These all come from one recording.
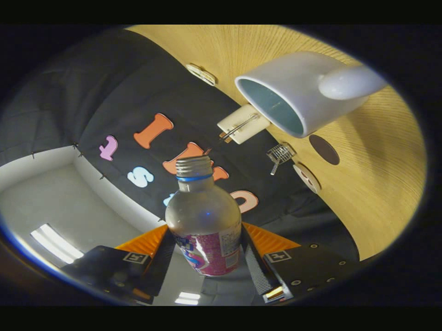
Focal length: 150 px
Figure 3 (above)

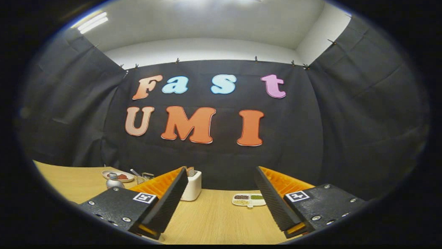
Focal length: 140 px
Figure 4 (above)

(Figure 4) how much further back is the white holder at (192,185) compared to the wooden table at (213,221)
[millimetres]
133 millimeters
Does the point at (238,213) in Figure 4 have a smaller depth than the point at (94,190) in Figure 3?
Yes
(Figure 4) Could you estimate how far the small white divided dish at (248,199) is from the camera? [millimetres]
569 millimeters
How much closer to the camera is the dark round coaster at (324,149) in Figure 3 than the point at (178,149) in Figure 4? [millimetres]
616 millimeters
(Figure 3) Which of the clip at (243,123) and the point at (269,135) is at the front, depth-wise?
The clip at (243,123)
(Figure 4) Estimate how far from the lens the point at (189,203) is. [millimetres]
509 millimeters
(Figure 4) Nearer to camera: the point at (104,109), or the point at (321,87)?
The point at (321,87)
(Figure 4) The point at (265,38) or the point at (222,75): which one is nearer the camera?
The point at (222,75)
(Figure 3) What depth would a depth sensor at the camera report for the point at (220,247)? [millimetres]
104 millimeters
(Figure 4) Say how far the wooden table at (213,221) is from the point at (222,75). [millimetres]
1099 millimeters
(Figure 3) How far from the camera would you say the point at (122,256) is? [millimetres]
60 millimeters
